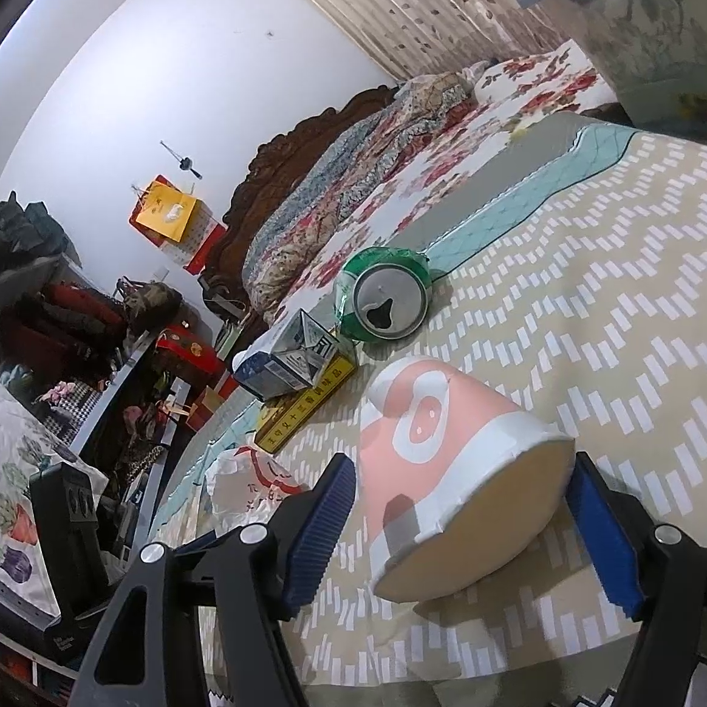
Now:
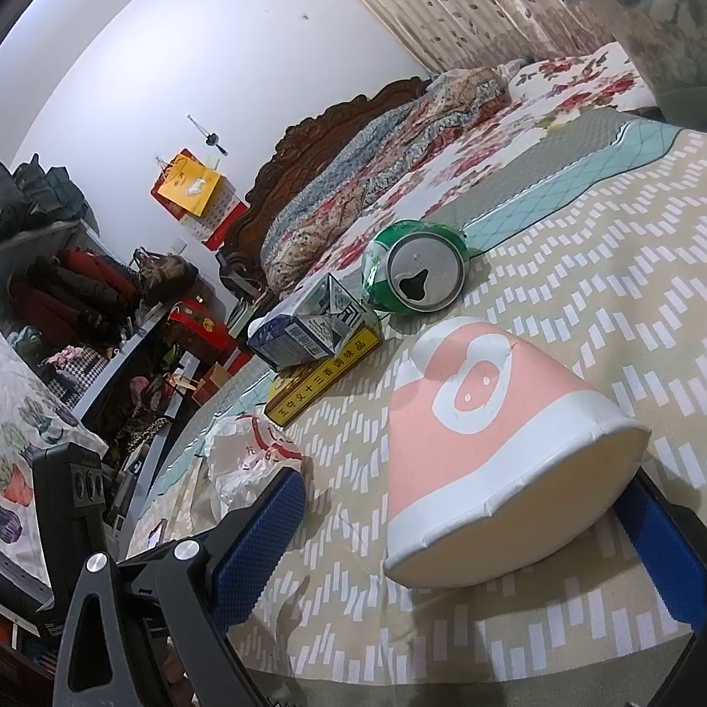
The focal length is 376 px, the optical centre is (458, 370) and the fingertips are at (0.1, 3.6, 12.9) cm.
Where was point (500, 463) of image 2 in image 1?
[446, 486]
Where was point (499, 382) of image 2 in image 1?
[441, 415]
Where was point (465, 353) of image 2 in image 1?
[412, 391]
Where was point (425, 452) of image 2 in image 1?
[390, 481]
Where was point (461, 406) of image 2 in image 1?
[415, 438]
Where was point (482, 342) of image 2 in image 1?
[424, 379]
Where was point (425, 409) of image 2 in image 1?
[387, 444]
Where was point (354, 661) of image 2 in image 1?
[349, 666]
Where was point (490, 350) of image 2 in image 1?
[432, 386]
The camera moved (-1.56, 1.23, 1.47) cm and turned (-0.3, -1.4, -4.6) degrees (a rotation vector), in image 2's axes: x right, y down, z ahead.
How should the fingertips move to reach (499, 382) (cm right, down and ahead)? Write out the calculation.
Match in image 1: (441, 415)
Lens distortion: small
Corrected for the turn = (441, 415) rotated by (0.3, 1.4, 4.6) degrees = (447, 412)
Disparity in x = 447 - 499 = -52 px
Pixels from centre = 447 - 458 = -11 px
Depth = (focal length · move right - pixels from centre · move ahead) / disparity = (376 · (-1.56) - (-11) · 1.47) / (-52) = (-586.56 - (-16.17)) / (-52) = -570.39 / (-52) = 11.0 cm
Right of the camera = (x - centre x) · depth / focal length = (499 - 458) · 11.0 / 376 = 1.2 cm
Down from the camera = (y - centre y) · depth / focal length = (382 - 370) · 11.0 / 376 = 0.4 cm
Offset = (right, down, depth) - fingertips = (1.2, 0.4, 11.0) - (0.1, 3.6, 12.9) = (1.1, -3.2, -1.9) cm
Between the fingers? no
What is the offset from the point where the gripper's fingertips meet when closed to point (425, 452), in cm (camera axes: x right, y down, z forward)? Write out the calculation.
Match in image 1: (390, 481)
Lens distortion: too large to triangulate
Estimated depth ≈ 11.5 cm
Right of the camera = (x - centre x) · depth / focal length = (425 - 458) · 11.5 / 376 = -1.0 cm
Down from the camera = (y - centre y) · depth / focal length = (452 - 370) · 11.5 / 376 = 2.5 cm
Offset = (right, down, depth) - fingertips = (-1.0, 2.5, 11.5) - (0.1, 3.6, 12.9) = (-1.1, -1.1, -1.4) cm
Between the fingers? maybe
